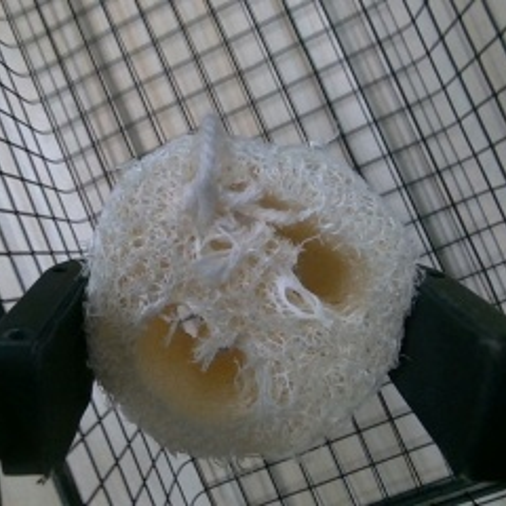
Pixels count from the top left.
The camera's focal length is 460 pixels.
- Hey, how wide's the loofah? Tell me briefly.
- Best guess: 5.1 centimetres.
